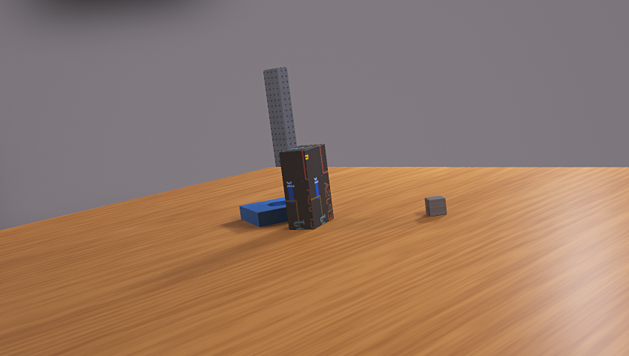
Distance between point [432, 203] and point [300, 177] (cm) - 16 centimeters
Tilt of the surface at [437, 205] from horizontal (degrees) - 90°
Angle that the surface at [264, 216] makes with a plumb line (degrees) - 0°
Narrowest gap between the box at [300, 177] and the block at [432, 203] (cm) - 12 centimeters
